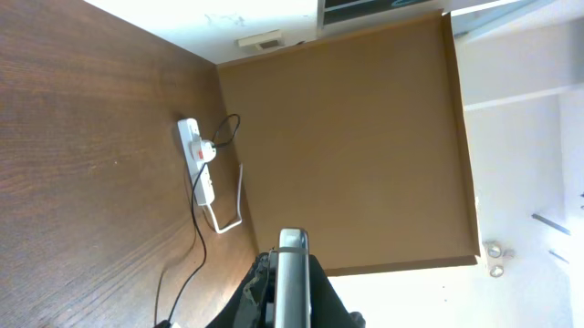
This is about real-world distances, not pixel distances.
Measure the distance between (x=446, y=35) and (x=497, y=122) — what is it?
6.392ft

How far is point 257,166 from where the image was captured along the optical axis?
3.579 ft

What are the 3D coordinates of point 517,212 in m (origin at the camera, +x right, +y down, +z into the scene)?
(1.963, 0.420, 2.555)

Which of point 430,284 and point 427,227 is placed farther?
point 430,284

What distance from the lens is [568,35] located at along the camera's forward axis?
80.83 inches

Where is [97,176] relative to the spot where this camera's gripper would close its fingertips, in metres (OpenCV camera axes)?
(-0.270, -0.017, 0.312)

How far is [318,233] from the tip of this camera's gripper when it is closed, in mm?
1031

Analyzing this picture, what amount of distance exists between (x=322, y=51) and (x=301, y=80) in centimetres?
11.9

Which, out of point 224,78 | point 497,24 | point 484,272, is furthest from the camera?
point 484,272

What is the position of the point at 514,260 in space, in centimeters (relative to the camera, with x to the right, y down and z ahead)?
(197.9, 85.4, 261.7)

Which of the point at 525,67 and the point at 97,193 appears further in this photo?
the point at 525,67

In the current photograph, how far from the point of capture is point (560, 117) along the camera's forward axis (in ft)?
7.87

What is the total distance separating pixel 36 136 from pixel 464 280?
320.4 centimetres

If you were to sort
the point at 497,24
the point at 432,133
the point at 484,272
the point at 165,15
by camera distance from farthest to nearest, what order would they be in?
the point at 484,272 → the point at 497,24 → the point at 432,133 → the point at 165,15

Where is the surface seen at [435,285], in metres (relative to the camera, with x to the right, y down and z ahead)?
(1.328, 1.124, 2.728)

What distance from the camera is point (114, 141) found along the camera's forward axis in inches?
17.93

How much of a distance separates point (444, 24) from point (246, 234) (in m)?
0.95

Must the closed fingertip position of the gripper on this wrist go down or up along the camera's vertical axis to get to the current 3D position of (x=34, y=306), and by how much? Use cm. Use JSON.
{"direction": "down", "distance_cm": 10.9}

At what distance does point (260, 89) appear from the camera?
1049 millimetres

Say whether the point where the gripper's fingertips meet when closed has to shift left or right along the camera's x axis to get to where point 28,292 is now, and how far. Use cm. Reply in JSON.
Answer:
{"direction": "left", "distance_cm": 26.2}

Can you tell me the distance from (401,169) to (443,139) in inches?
6.67

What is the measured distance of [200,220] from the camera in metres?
0.70

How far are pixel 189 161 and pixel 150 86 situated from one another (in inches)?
7.24

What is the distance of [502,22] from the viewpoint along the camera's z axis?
154.2 cm

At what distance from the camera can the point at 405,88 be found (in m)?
0.99

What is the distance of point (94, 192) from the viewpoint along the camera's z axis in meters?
0.40

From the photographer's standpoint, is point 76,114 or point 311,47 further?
point 311,47
